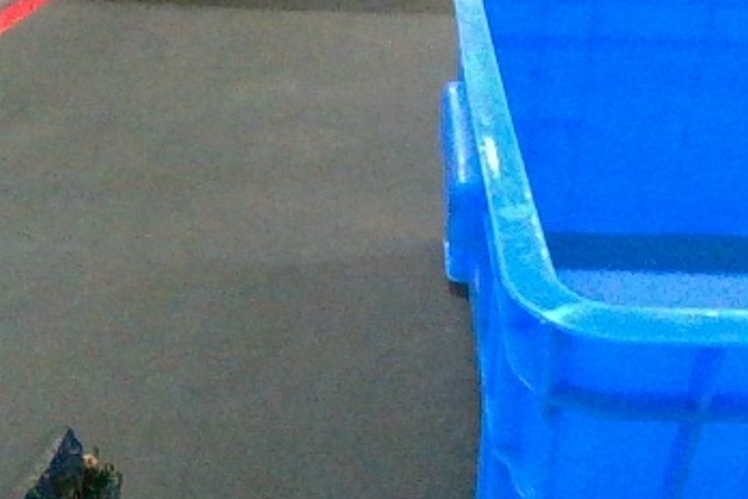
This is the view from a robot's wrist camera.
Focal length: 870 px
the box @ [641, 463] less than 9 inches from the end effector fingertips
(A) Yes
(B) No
(A) Yes
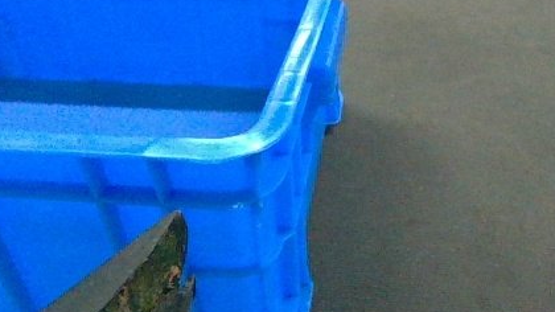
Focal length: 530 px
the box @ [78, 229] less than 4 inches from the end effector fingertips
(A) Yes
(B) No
(B) No
